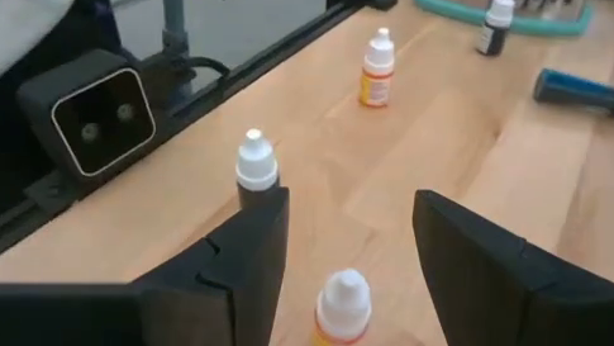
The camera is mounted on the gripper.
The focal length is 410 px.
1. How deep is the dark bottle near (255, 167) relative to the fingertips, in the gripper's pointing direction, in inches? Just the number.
2.2
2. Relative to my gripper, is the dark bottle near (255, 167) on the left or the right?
left
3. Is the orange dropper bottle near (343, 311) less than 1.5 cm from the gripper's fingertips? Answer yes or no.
No.
